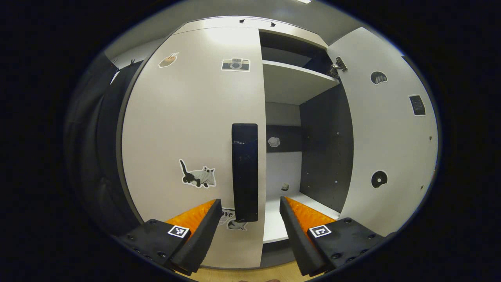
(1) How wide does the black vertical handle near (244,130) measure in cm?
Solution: 2.8 centimetres
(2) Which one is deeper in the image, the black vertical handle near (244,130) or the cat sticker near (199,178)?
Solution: The cat sticker
